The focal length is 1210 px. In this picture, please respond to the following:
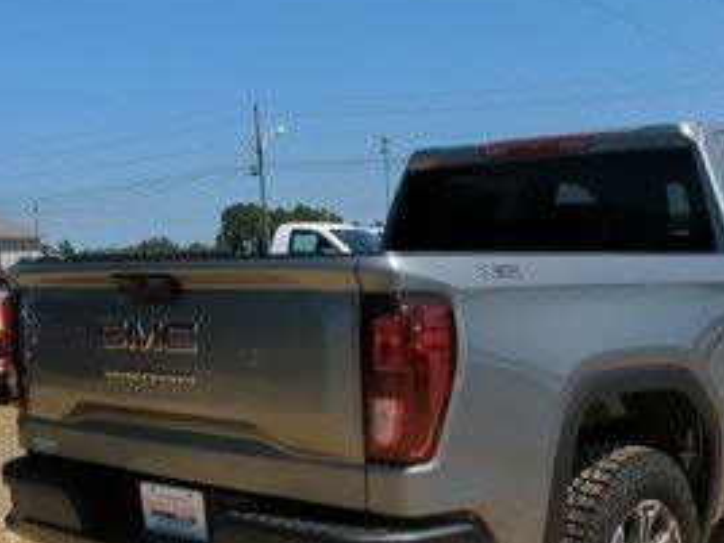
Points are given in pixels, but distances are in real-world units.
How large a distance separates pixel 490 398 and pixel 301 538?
62 centimetres

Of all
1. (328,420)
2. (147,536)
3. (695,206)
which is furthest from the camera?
(695,206)

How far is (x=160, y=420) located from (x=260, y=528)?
25.5 inches

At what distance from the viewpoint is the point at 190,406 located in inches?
139

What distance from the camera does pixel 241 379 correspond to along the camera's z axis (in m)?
3.35

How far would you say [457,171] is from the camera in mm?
5267

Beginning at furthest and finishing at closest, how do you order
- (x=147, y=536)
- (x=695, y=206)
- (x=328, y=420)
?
1. (x=695, y=206)
2. (x=147, y=536)
3. (x=328, y=420)

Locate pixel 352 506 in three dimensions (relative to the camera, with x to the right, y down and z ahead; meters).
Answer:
(-0.02, 0.61, 3.11)

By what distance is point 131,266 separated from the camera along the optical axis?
3695mm

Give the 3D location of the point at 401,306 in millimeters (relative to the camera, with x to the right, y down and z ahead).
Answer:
(99, 90, 3038)

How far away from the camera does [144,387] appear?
12.1ft

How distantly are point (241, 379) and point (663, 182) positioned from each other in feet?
6.95

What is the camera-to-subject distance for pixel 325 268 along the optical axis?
10.3 ft

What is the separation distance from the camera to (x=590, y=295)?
3.59 metres

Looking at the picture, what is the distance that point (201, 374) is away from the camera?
3478 mm

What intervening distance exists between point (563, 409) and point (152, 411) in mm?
1246

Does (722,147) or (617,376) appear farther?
(722,147)

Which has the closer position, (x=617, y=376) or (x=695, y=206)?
(x=617, y=376)

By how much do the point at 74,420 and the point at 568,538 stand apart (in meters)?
1.67

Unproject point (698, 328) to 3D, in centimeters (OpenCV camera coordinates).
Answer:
(114, 19, 405)

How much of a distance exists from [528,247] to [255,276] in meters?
2.01

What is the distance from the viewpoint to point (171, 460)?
3.60m
